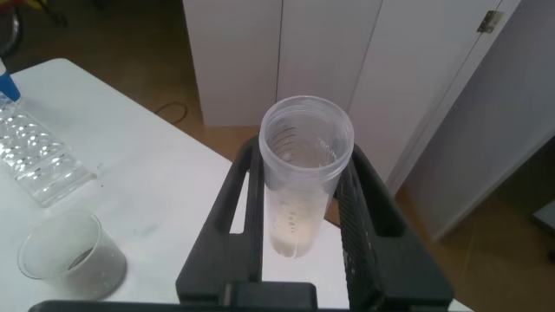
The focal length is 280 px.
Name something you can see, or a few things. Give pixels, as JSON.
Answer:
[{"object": "tube", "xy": [302, 173]}]

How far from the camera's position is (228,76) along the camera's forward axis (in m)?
1.391

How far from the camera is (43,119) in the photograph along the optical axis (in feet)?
1.898

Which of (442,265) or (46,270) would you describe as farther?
(442,265)

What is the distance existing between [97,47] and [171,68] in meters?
0.752

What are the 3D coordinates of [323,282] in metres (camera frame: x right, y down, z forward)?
(0.065, 0.170, 0.388)

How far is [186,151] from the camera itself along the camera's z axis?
531mm

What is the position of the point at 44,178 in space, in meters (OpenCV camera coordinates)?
(-0.348, 0.029, 0.419)

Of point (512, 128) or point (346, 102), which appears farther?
point (346, 102)

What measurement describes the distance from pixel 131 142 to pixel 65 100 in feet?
0.740

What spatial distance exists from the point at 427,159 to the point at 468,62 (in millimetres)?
553

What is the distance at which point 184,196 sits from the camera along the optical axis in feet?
1.535

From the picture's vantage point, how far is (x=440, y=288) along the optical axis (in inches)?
2.54

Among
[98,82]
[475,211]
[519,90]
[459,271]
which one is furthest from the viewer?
[475,211]

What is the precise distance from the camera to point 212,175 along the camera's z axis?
496 millimetres

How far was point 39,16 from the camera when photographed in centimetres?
259.4

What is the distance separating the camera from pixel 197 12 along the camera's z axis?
1150mm

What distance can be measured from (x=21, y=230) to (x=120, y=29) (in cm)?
264.1
